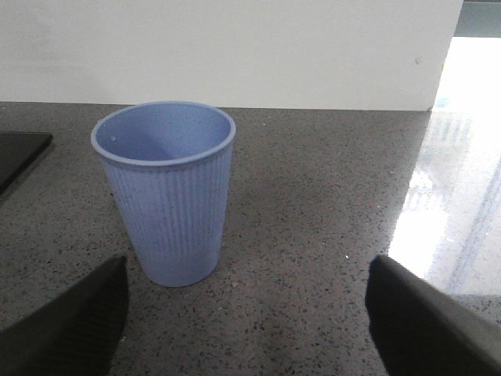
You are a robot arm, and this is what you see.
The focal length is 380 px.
Actual length of the pale blue ribbed cup @ (x=164, y=152), please. Answer in millimetres.
Answer:
120mm
Planning a pinch grasp: is the pale blue ribbed cup @ (x=164, y=152) narrower than the 40mm finger gap? Return a boolean.
Answer:
False
